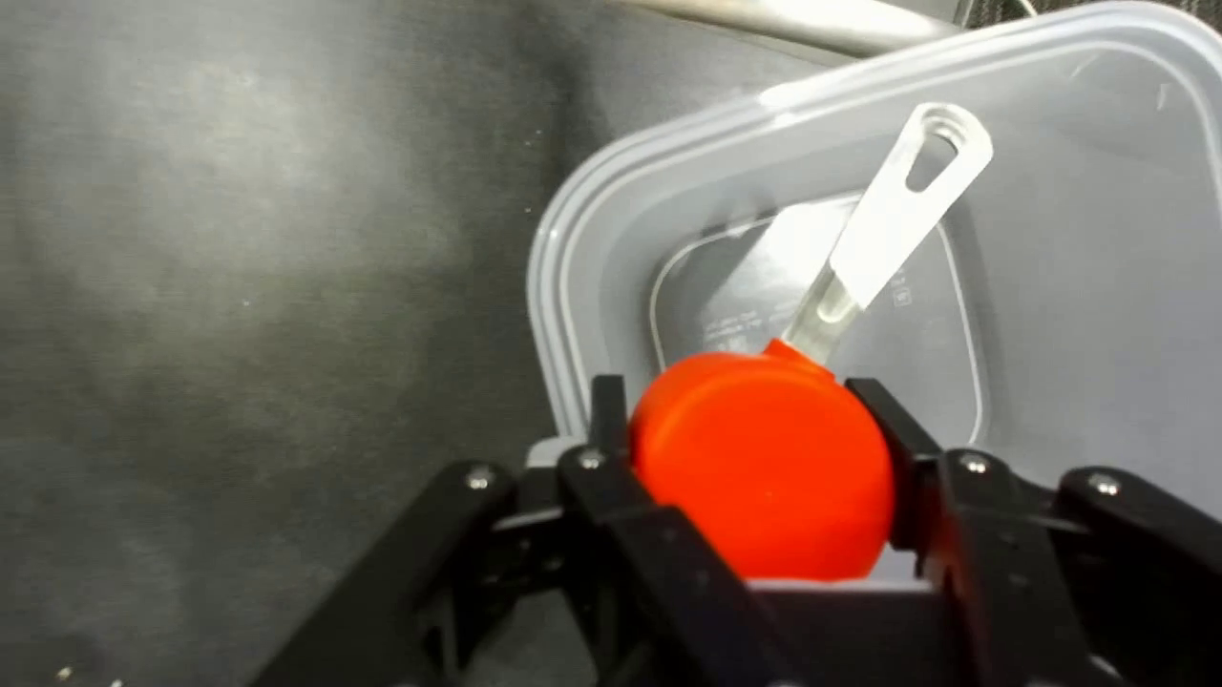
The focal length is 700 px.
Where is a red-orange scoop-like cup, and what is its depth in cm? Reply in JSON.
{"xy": [757, 437], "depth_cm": 13.2}
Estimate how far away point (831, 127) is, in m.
0.18
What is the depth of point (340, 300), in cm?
24.6
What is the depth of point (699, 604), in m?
0.08
